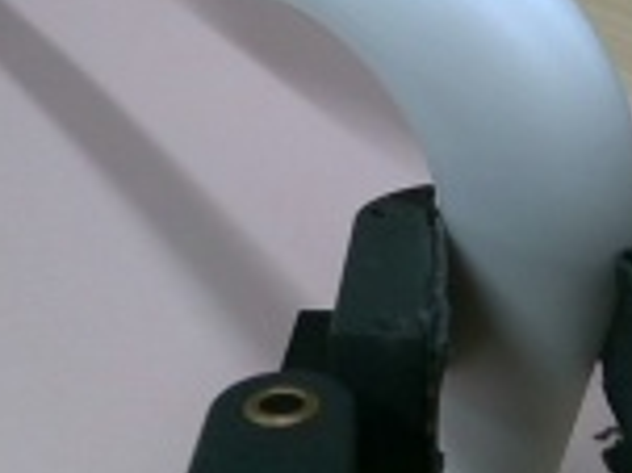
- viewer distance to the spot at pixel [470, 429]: 98 millimeters
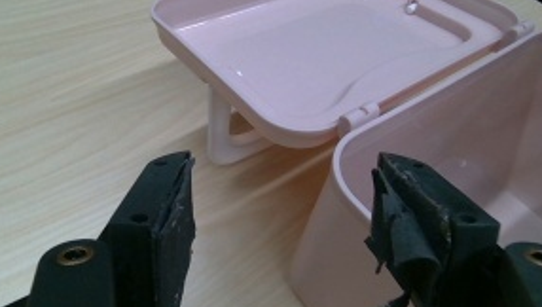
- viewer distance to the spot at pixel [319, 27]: 303 millimeters
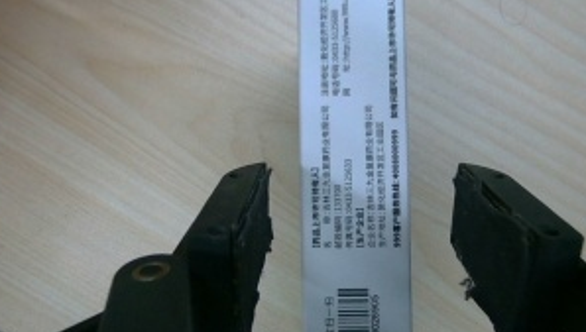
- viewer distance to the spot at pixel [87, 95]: 208 millimeters
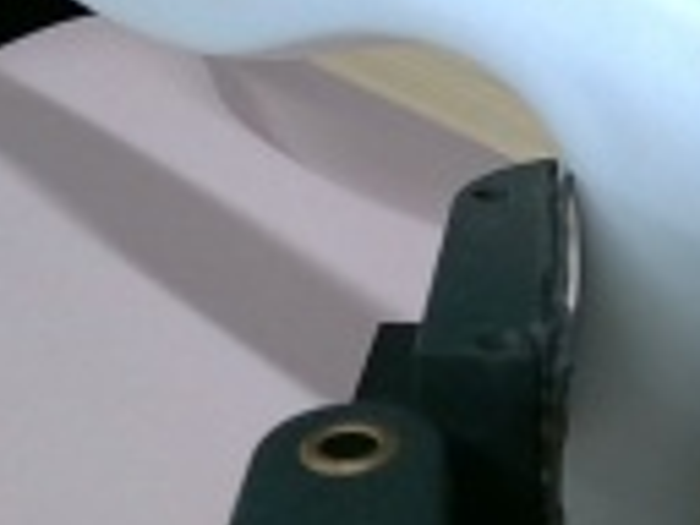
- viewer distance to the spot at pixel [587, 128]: 96 millimeters
